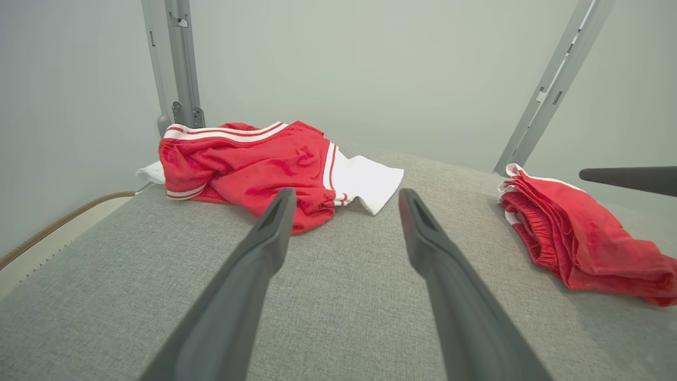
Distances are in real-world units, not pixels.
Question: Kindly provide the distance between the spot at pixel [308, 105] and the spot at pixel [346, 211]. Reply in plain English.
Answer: That's roughly 56.2cm.

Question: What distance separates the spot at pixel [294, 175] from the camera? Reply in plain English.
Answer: 30.7cm.

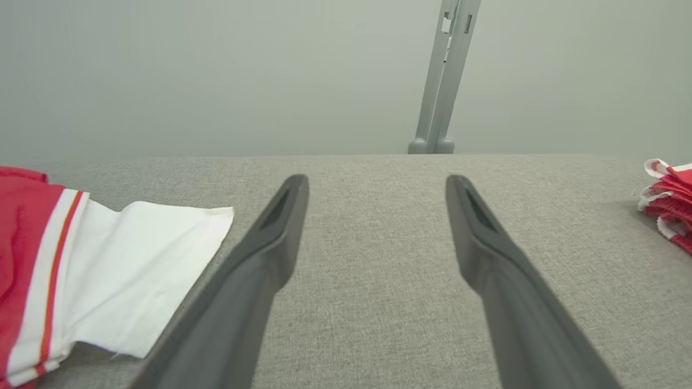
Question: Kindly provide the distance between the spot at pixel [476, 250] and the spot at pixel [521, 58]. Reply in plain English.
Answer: That's roughly 75.0cm.

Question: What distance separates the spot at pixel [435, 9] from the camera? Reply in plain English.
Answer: 60.0cm.

